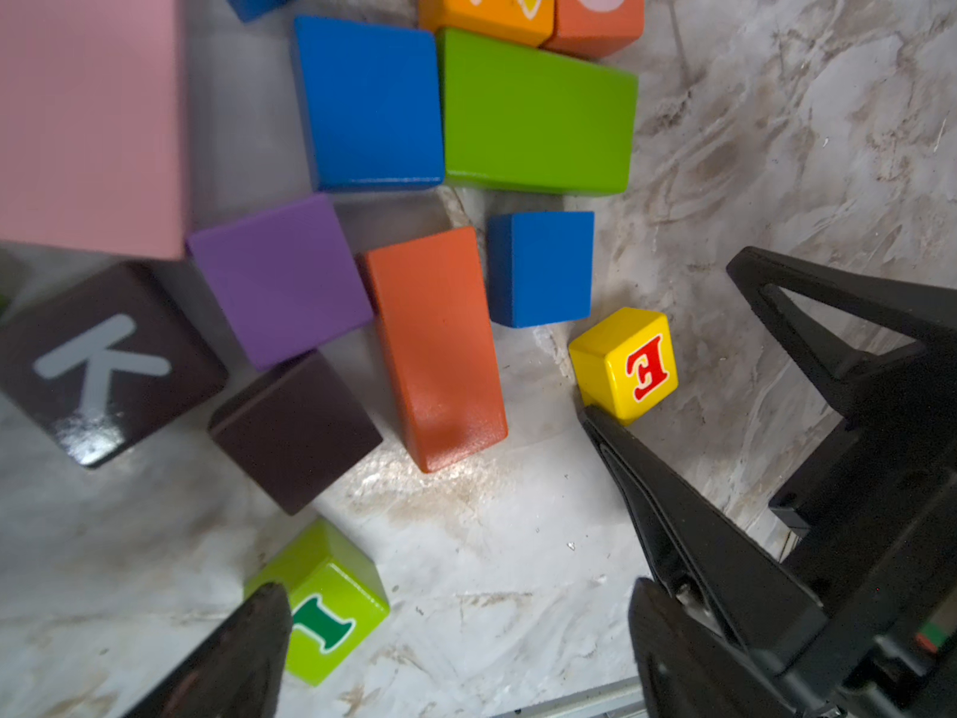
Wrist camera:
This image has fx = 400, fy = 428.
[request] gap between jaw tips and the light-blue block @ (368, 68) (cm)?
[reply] 11.2 cm
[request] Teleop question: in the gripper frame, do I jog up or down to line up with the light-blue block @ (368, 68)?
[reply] Up
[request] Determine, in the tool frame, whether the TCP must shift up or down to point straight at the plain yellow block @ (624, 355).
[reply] Up
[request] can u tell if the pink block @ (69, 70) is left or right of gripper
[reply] Left
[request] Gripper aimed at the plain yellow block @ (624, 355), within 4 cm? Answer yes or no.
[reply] No
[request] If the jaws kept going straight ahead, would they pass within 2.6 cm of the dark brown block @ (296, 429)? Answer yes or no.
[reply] No
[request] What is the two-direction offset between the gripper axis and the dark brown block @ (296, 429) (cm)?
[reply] 3.9 cm left, 3.4 cm up
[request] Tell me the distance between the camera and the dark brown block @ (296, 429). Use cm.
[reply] 9.6 cm
